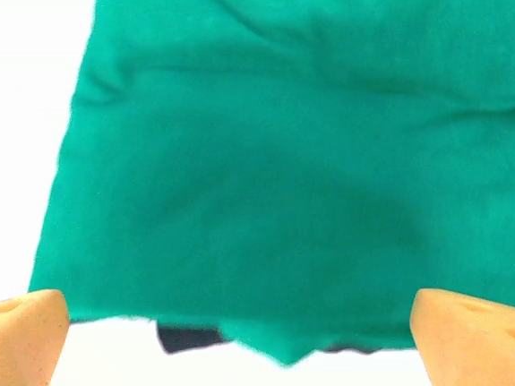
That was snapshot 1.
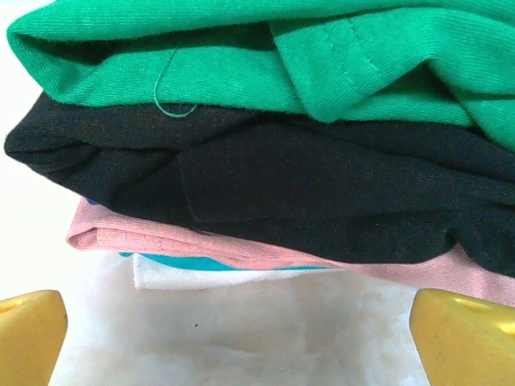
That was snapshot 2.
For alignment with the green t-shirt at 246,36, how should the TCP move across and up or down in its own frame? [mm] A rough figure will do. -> That's 2 millimetres right and 64 millimetres up.
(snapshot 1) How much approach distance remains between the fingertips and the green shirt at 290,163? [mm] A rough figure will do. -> 73 millimetres along the approach axis.
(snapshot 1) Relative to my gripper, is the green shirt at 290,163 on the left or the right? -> Right, no doubt.
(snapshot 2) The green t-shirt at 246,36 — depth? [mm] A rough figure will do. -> Approximately 101 millimetres.
